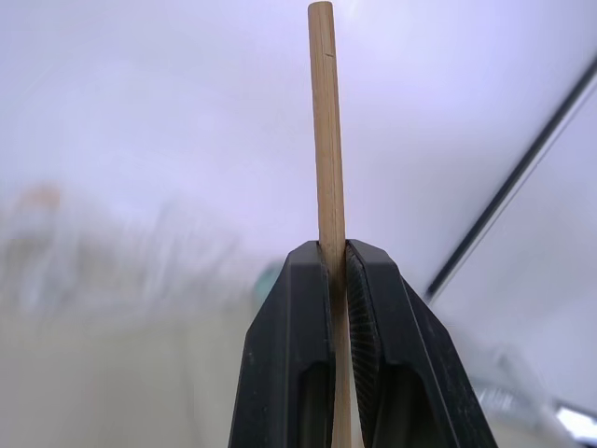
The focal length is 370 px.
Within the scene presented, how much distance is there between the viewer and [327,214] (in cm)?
9.7

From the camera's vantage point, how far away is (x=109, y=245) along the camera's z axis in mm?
444

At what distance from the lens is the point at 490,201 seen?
2.945ft

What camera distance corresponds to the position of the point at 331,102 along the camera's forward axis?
101 mm

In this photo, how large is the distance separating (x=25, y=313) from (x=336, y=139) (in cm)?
41.2

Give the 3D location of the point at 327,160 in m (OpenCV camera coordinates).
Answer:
(0.008, -0.018, 0.099)

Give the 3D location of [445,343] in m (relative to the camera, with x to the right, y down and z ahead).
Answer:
(0.026, 0.020, 0.064)

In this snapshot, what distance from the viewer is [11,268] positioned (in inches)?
15.24

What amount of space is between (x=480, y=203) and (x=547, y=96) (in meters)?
0.27

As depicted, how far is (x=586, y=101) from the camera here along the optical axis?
0.79 meters

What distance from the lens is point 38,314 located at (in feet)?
1.24

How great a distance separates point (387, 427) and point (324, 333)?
21 millimetres

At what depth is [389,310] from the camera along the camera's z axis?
67 mm

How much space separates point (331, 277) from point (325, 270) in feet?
0.06

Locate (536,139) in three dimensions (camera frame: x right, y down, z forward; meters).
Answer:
(0.552, -0.201, 0.842)

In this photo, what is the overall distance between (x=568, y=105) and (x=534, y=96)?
0.296 ft

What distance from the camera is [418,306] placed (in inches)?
2.72

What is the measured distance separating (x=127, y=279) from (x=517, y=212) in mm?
854
